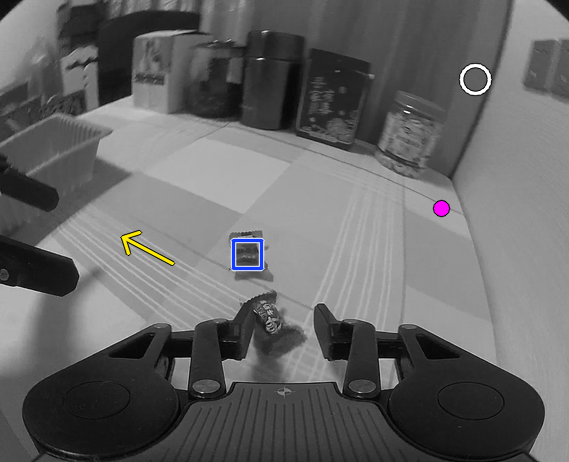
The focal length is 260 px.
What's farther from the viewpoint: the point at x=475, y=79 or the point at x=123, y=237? The point at x=475, y=79
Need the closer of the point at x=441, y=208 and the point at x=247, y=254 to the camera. The point at x=247, y=254
